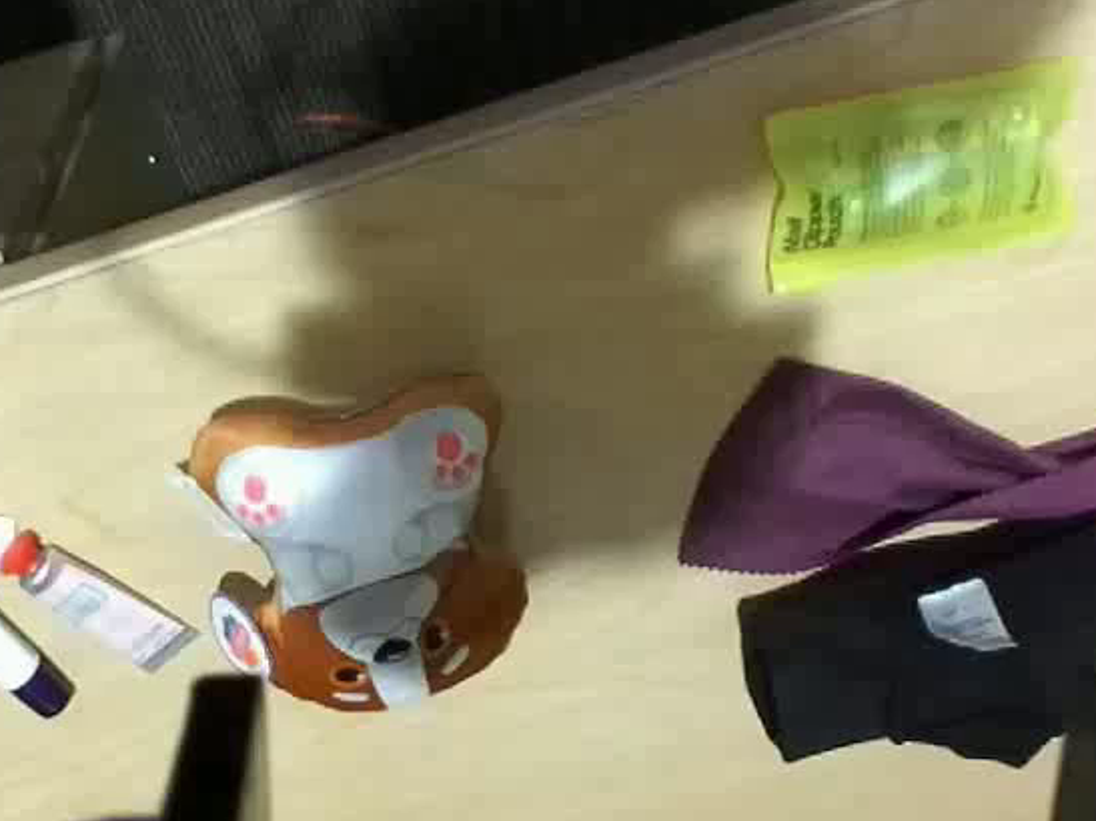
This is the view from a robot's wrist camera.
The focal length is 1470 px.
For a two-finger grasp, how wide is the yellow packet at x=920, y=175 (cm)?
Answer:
5.4 cm.
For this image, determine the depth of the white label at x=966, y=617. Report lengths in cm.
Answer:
52.9 cm.
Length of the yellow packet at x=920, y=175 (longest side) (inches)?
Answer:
3.5 in.
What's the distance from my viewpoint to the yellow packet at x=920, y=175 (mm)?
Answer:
463 mm.
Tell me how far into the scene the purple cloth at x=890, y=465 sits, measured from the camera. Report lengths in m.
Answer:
0.525 m.
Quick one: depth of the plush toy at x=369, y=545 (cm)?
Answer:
48.6 cm.
